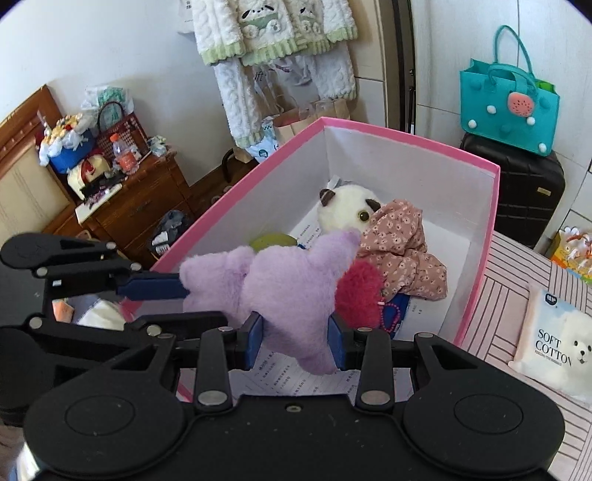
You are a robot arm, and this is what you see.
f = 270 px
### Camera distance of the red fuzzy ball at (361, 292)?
21 centimeters

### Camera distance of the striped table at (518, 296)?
22 centimeters

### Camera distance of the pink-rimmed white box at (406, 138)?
24 centimeters

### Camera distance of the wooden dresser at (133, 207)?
92 centimeters

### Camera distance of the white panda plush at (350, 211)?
24 centimeters

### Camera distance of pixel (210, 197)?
147 centimeters

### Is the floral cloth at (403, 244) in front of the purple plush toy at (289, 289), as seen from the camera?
no

